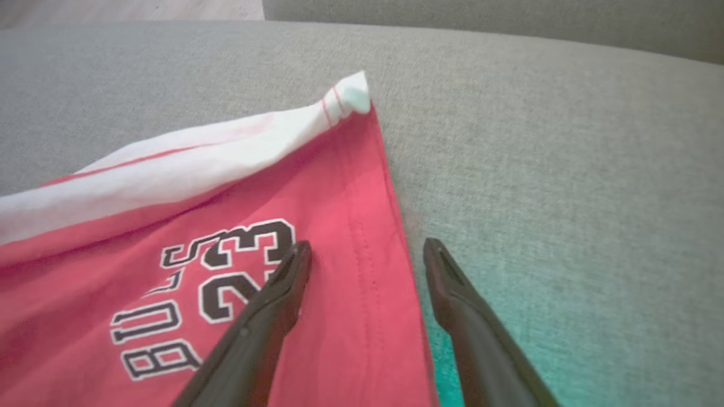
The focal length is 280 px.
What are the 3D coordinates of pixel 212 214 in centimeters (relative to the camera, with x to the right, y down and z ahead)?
(-6.0, -0.5, 11.1)

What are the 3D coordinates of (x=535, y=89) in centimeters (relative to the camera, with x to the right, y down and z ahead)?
(8.0, -6.4, 12.7)

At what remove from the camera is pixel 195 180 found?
10.7 cm

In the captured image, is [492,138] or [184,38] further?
[184,38]

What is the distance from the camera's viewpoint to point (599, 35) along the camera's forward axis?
0.26 meters

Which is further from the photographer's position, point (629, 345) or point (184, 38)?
point (184, 38)

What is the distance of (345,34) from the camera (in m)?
0.16

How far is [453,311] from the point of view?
0.08 m

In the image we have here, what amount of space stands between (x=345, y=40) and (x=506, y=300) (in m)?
0.16

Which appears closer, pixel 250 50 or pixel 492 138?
pixel 492 138

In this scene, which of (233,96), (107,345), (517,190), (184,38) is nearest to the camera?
(107,345)

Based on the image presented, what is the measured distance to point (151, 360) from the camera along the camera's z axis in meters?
0.08

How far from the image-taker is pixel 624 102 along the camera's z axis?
0.12 meters

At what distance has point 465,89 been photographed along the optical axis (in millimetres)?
132

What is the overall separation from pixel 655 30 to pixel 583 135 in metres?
0.27

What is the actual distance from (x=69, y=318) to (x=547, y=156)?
19.1 cm

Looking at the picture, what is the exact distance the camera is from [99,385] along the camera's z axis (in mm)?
84

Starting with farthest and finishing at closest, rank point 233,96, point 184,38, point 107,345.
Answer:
point 184,38, point 233,96, point 107,345

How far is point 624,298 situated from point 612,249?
17 millimetres

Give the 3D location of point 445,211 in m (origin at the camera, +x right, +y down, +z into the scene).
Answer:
(0.032, -0.006, 0.108)

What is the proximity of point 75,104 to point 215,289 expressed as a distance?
203mm

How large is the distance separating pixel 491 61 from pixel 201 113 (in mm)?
155

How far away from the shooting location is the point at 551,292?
3.63 inches
